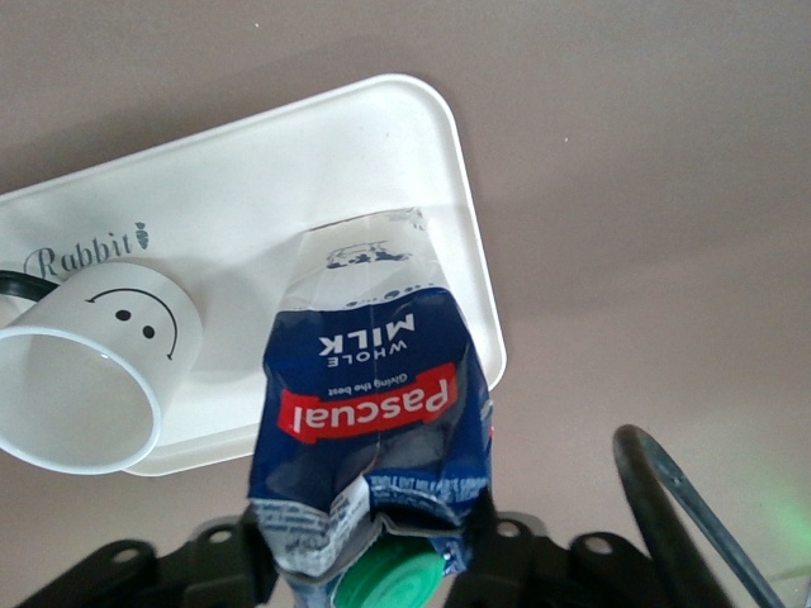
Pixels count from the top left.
The gripper is lined up with the cup once it moves 173 millimetres to the left and 2 millimetres up.
The crumpled milk is located 37 millimetres from the end effector's fingertips.
To aim the arm at the tray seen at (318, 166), jog it 38 millimetres to the left and 124 millimetres up.
